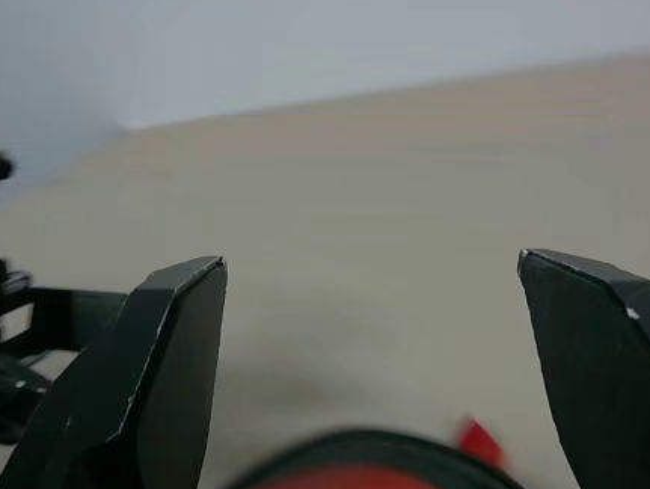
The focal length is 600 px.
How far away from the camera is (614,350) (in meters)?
0.07

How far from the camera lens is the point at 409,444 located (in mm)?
241

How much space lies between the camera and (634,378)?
71 mm

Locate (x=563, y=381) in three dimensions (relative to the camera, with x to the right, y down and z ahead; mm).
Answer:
(35, 20, 90)

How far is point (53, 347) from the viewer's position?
239 millimetres

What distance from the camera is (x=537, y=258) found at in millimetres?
98

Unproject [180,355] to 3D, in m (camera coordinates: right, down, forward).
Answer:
(-0.018, 0.014, 0.074)

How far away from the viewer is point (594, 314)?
0.08 metres

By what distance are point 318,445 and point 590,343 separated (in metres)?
0.19

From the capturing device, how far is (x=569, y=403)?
0.286 ft

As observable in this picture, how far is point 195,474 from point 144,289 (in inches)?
1.01

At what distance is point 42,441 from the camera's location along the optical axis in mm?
59

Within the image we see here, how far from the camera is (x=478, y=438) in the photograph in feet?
0.80

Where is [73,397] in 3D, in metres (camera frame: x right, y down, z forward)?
(-0.027, 0.016, 0.063)
